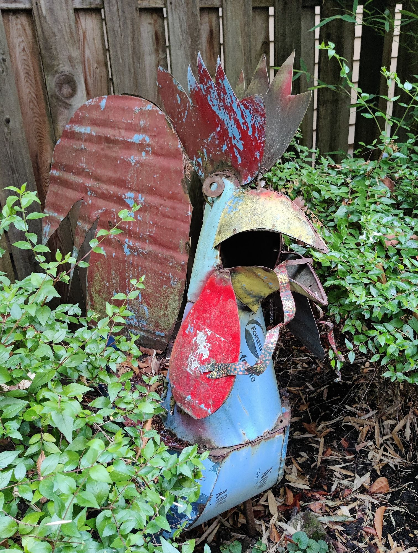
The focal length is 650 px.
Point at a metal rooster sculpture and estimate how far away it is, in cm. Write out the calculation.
Position in the image: (222, 256)
Edge pixels: (159, 70), (249, 495)
Span in the image = sqrt((249 - 159)^2 + (495 - 70)^2) = 434 px
Real span: about 88.3 cm
Distance = focal length * real span / span in the image = 650 * 88.3 / 434 = 132.2 cm
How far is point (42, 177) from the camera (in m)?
1.85
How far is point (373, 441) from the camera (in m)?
1.74
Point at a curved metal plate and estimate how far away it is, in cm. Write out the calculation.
Position in the image: (111, 184)
Edge pixels: (102, 98), (156, 347)
Span in the image = sqrt((156 - 102)^2 + (347 - 98)^2) = 255 px
Real span: about 54.9 cm
Distance = focal length * real span / span in the image = 650 * 54.9 / 255 = 139.9 cm
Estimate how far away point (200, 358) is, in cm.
121.8
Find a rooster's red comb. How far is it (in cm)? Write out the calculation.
Position in the image: (216, 123)
Edge pixels: (161, 68), (258, 172)
Span in the image = sqrt((258 - 161)^2 + (172 - 68)^2) = 142 px
Real span: about 26.6 cm
Distance = focal length * real span / span in the image = 650 * 26.6 / 142 = 121.8 cm
